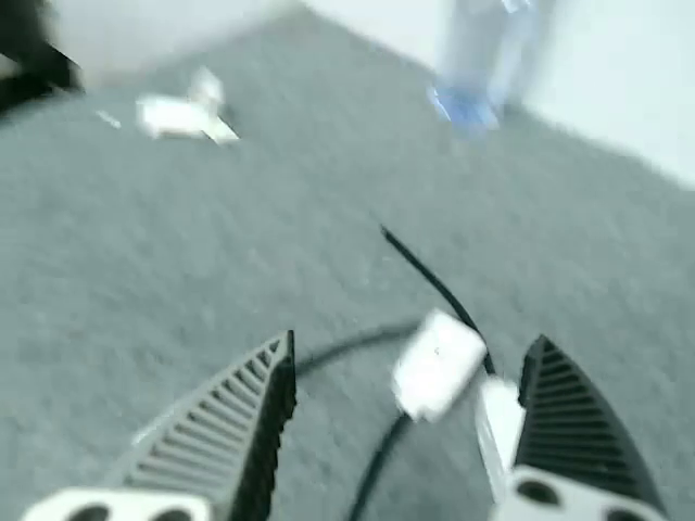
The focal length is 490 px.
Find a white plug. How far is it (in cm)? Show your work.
Position in the image: (442, 357)
Opposite edges: (406, 411), (464, 325)
Size in pixels = √((464 − 406)² + (411 − 325)²) = 104 px
Actual size ≈ 5.5 cm
Depth = focal length × actual size / size in pixels = 490 × 5.5 / 104 = 25.9 cm
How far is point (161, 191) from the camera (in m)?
0.31
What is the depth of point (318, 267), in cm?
28.6
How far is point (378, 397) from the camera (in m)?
0.24
